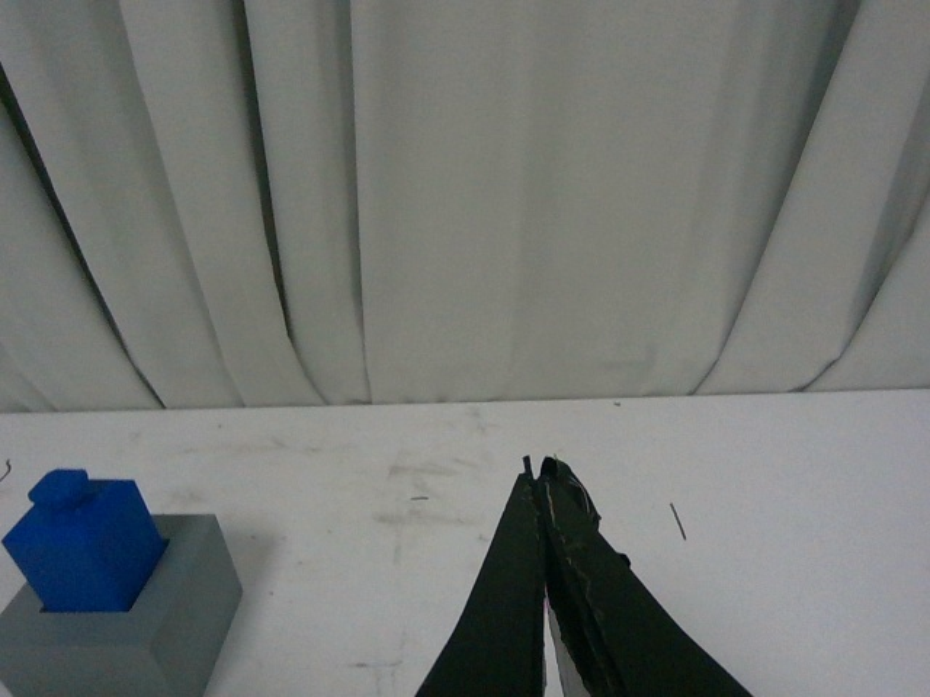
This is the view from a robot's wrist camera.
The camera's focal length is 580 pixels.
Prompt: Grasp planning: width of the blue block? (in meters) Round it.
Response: 0.07 meters

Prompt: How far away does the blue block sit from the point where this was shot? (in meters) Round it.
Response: 0.28 meters

